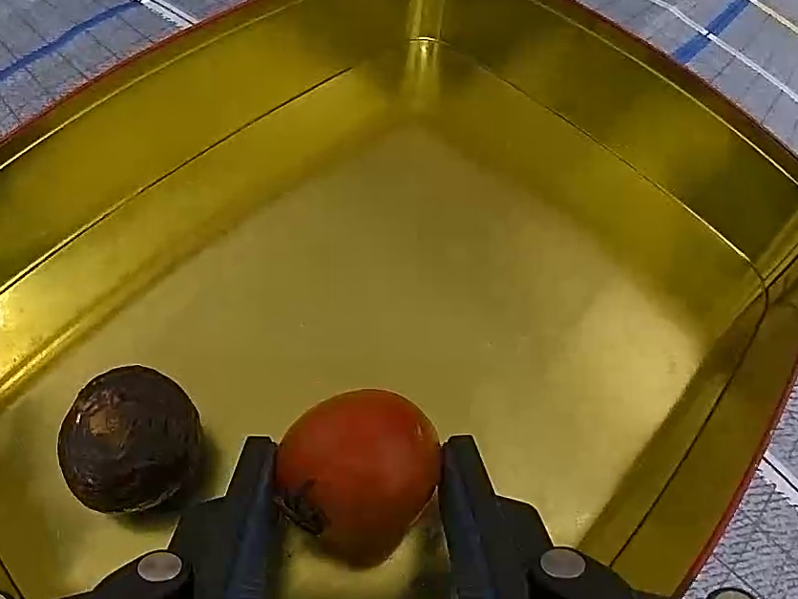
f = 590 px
Question: After mirroring the image horizontally, which of the two has the larger x coordinate, the red tomato at (359,463) or the dark brown wrinkled fruit at (131,438)?
Answer: the dark brown wrinkled fruit

Question: From the camera's angle, does the dark brown wrinkled fruit at (131,438) head right if it's pushed away from the red tomato at (359,463)?
Answer: no

